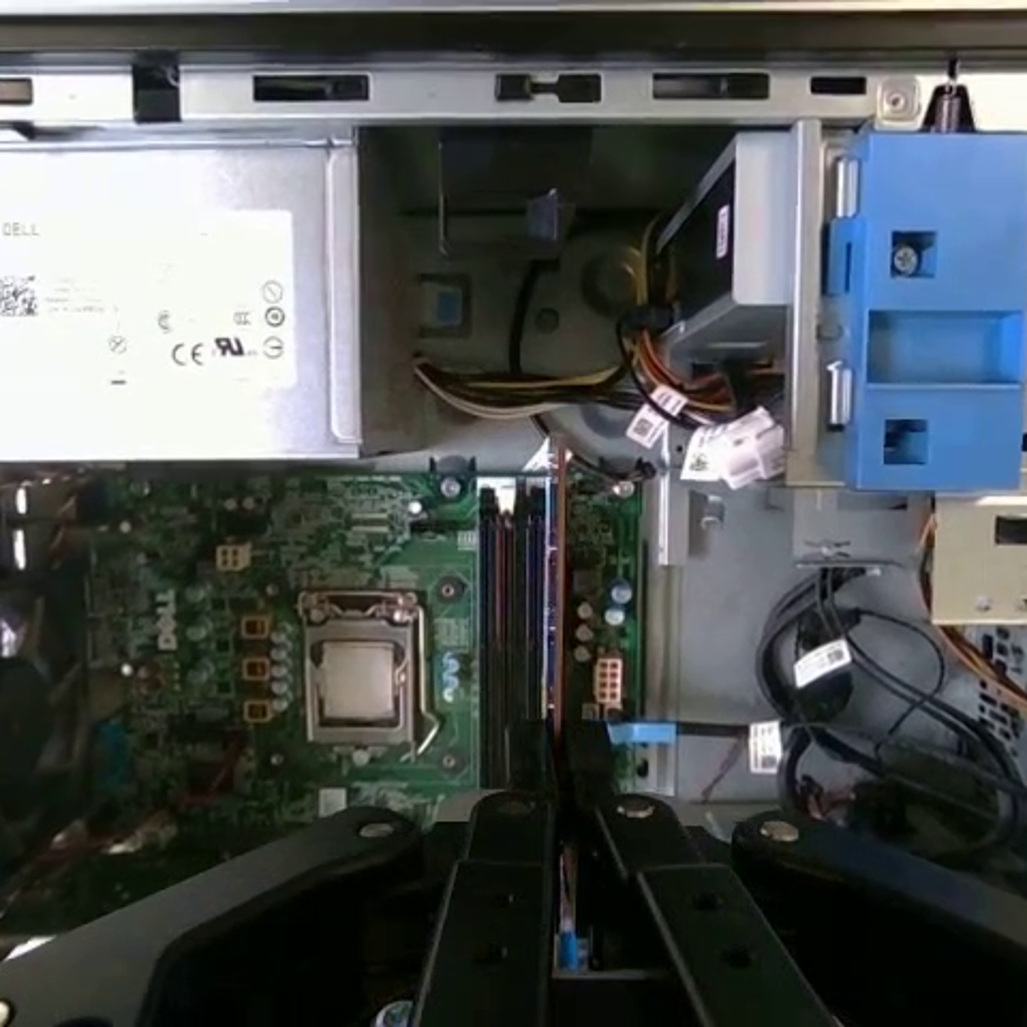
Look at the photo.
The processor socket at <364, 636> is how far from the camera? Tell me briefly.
Measured from the camera, the processor socket at <364, 636> is 357 millimetres away.
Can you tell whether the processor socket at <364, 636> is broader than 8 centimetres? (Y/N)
N.
